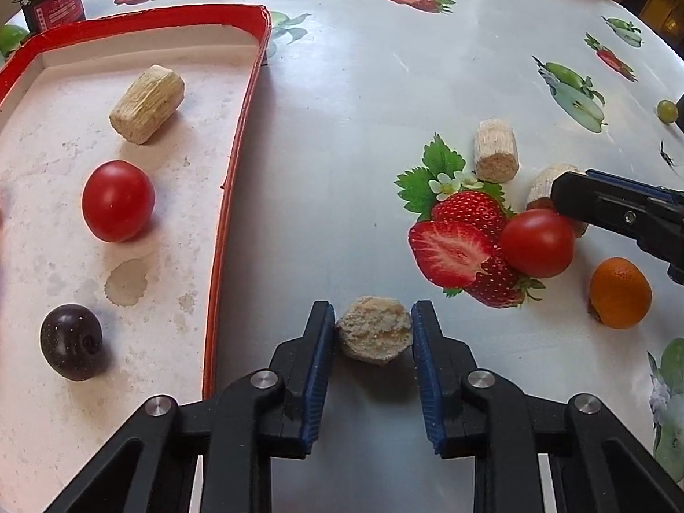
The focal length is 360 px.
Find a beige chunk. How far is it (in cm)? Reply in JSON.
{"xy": [374, 329], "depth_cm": 11.3}
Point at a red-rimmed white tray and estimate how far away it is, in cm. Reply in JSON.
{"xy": [241, 119], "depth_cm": 13.6}
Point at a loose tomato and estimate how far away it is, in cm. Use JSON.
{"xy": [536, 243], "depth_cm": 13.7}
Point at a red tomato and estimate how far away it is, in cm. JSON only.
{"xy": [119, 202], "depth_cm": 11.0}
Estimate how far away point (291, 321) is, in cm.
12.7
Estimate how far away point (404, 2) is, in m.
0.279
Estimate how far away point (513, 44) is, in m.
0.275
